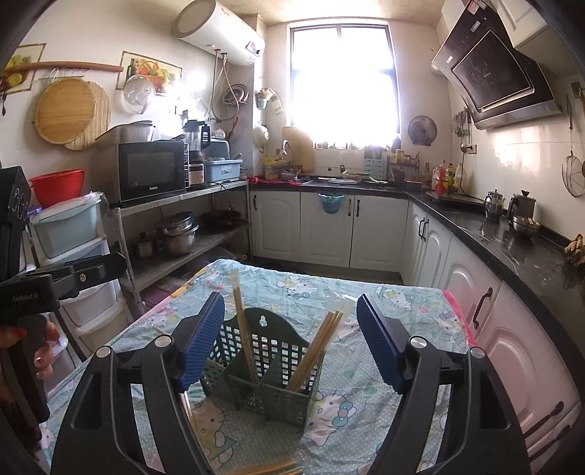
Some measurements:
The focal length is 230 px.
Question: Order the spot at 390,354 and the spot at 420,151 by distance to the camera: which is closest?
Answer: spot at 390,354

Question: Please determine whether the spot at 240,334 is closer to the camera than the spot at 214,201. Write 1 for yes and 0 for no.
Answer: 1

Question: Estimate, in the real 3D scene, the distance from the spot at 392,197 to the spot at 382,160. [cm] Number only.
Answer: 60

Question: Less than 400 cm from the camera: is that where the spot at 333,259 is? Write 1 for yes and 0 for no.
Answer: 1

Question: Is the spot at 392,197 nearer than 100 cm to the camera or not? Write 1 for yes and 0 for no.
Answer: 0

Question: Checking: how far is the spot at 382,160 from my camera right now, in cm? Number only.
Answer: 187

